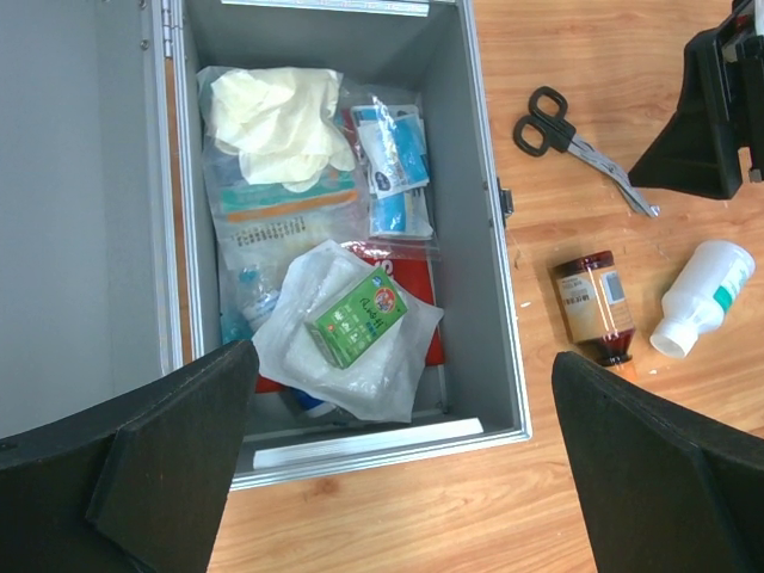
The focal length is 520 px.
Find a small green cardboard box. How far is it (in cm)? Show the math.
Position in the image: (364, 310)
Edge pixels: (319, 348), (396, 290)
Size in the image = √((396 − 319)² + (348 − 290)²) = 96 px
Physical size ≈ 5.8 cm
Depth = focal length × physical size ÷ size in the image = 520 × 5.8 ÷ 96 = 31.4 cm
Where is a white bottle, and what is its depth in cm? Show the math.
Position in the image: (720, 267)
Edge pixels: (663, 352), (737, 245)
Size in the image = √((737 − 663)² + (352 − 245)²) = 130 px
Physical size ≈ 10.5 cm
Depth = focal length × physical size ÷ size in the image = 520 × 10.5 ÷ 130 = 42.0 cm
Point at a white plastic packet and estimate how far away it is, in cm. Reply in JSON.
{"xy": [371, 388], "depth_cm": 30.9}
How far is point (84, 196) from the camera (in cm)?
22.2
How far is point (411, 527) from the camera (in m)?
0.356
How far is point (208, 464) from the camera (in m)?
0.116
